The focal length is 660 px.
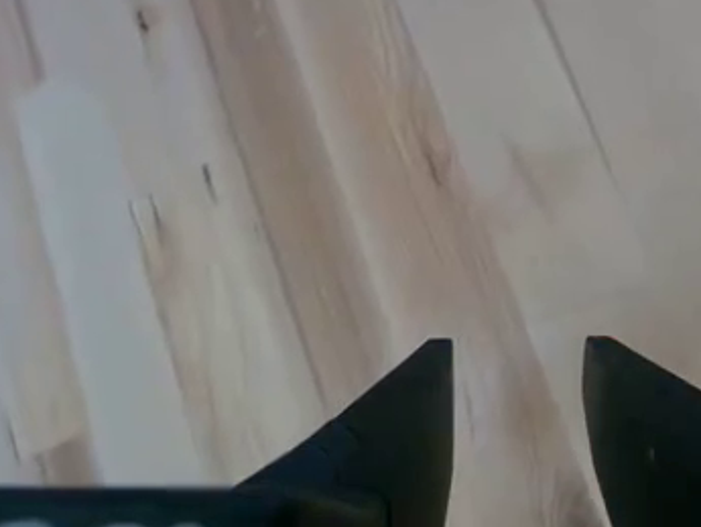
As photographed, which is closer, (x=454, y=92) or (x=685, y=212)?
(x=685, y=212)

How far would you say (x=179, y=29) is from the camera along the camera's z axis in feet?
0.917

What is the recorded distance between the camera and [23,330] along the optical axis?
0.300m

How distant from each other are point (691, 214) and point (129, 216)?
0.699ft

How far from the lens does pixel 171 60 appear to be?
11.01 inches

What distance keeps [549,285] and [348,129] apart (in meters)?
0.093

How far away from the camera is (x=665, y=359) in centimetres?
18.8

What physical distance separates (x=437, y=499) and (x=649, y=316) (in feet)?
0.434

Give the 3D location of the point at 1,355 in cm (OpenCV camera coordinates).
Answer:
(-14.4, 3.8, 30.4)

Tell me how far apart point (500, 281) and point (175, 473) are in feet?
0.469

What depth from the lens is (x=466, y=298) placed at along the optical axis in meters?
0.218

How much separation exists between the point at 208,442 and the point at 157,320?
5.1 centimetres

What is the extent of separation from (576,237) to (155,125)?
174mm

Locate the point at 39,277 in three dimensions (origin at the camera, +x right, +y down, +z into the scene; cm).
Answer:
(-12.7, 0.6, 29.9)

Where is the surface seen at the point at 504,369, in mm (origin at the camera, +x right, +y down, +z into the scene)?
(50, 34, 210)

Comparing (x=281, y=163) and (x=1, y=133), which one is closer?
(x=281, y=163)

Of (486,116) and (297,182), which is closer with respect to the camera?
(486,116)

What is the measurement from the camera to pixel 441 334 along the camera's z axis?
22.0 centimetres

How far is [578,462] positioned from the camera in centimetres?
19.7

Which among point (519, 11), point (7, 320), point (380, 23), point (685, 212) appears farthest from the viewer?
point (7, 320)

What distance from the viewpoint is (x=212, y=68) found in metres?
0.271

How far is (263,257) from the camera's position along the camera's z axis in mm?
253

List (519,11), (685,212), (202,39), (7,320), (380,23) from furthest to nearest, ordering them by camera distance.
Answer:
(7,320) → (202,39) → (380,23) → (519,11) → (685,212)
